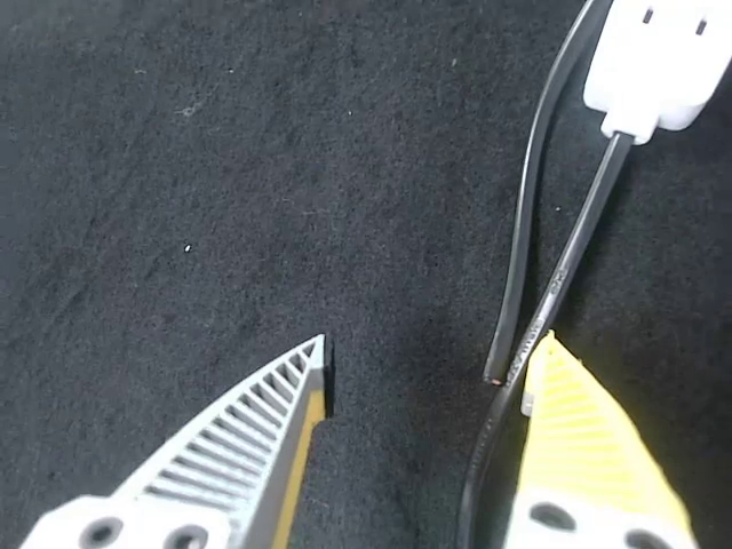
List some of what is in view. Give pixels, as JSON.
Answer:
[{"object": "black cord", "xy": [581, 230]}]

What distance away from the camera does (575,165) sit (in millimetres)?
138

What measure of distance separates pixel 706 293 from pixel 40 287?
20.7 centimetres

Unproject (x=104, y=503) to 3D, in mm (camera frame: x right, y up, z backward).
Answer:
(-37, -32, -74)

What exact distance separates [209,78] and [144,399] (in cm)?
11.0

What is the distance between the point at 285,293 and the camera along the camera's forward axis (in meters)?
0.157

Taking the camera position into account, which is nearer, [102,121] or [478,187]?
[478,187]

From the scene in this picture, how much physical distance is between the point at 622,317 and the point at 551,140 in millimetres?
51

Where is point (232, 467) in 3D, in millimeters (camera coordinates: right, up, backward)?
(-22, -31, -85)

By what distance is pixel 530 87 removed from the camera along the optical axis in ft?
0.478

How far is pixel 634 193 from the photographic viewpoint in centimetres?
13.3

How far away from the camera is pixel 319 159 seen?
0.531ft

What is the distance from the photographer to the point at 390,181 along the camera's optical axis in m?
0.153

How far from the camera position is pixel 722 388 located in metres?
0.120

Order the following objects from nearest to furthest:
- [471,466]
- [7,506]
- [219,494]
1. [219,494]
2. [471,466]
3. [7,506]

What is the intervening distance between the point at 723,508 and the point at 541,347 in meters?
0.053

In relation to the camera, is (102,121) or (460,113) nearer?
(460,113)

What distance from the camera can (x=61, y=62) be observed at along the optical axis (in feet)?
0.661
